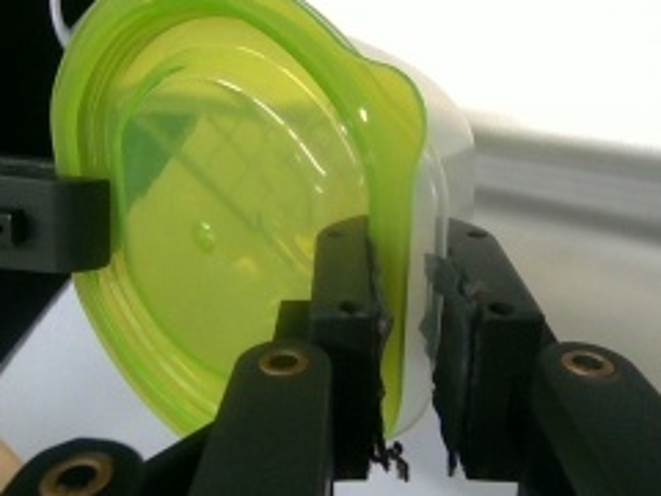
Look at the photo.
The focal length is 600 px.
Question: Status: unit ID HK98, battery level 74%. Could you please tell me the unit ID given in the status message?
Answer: The unit ID is HK98.

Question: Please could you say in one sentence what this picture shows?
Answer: The picture shows a black gripper with its jaws at the edge of a translucent plastic container that has a bright green lid.

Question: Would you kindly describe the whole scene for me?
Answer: A black gripper reaches in from the bottom of the view, with its two jaws on either side of the edge of a round, translucent plastic container with a green lid. Another dark piece of hardware is at the left edge, next to the lid. The background is mostly white and pale grey, with dark areas on the left.

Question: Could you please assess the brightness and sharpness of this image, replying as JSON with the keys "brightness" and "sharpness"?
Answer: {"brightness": "bright background at the upper right, with dark areas at the left", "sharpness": "slightly soft and low in detail"}

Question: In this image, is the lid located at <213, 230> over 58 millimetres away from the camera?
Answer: Yes

